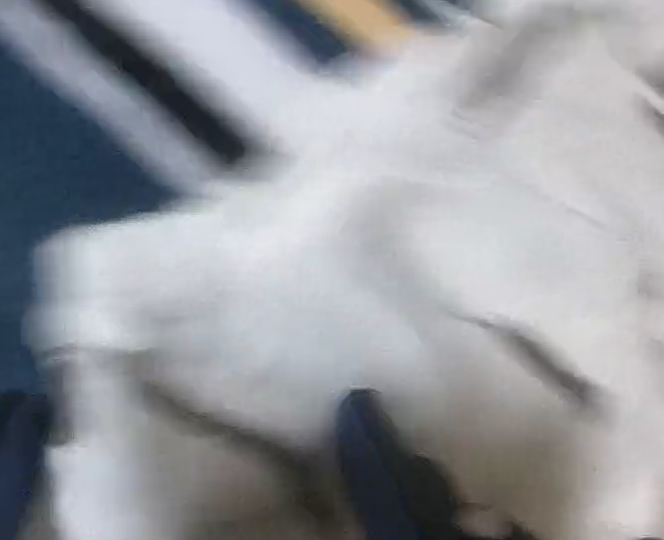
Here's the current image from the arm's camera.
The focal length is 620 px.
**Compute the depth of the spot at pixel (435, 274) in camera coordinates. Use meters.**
Approximately 0.140 m

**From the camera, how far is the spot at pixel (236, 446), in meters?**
Approximately 0.115 m

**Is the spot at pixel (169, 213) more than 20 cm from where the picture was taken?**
No

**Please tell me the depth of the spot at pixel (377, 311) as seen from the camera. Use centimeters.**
Approximately 13.4 cm

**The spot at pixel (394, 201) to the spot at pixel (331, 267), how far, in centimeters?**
Approximately 2.4 cm

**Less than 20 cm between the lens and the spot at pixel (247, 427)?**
Yes

